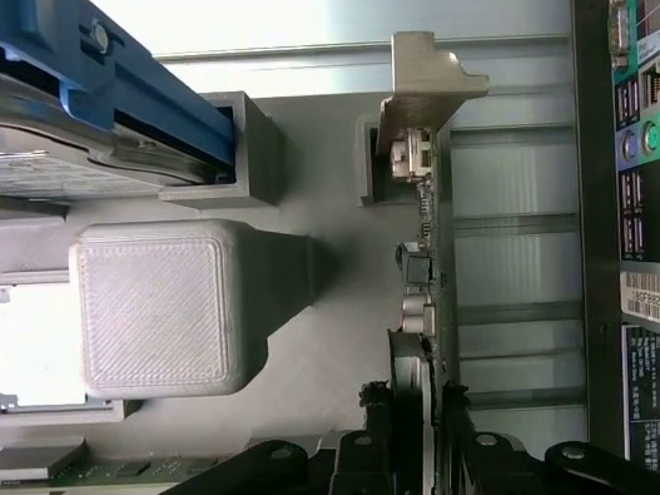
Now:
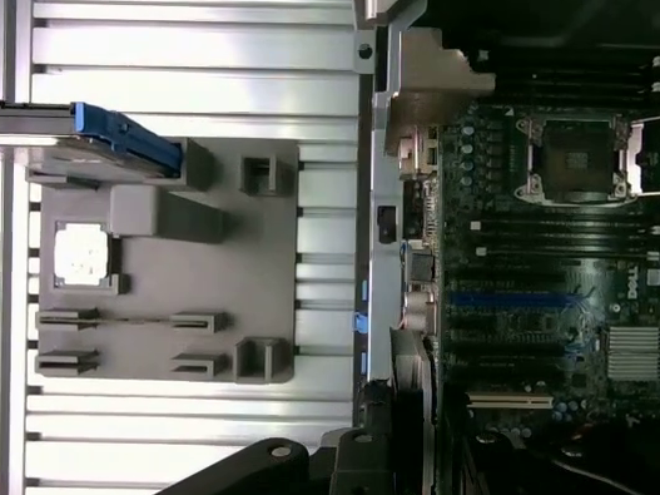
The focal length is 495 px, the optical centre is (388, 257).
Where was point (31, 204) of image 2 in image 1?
out of view
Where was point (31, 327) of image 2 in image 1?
out of view
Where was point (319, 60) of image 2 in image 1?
out of view
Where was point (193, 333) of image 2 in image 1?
hidden
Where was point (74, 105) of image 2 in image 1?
out of view
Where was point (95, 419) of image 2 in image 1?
out of view
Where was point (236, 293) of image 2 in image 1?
[349, 396]
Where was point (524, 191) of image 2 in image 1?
out of view
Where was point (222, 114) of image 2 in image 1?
[294, 54]
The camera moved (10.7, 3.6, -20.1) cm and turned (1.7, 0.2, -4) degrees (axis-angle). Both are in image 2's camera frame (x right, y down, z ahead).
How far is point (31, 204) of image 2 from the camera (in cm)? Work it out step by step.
Match in image 1: out of view, so can't triangulate
Depth by eye ≈ 42.3 cm
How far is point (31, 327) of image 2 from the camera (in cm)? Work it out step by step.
Match in image 1: out of view, so can't triangulate
Depth by eye ≈ 42.3 cm
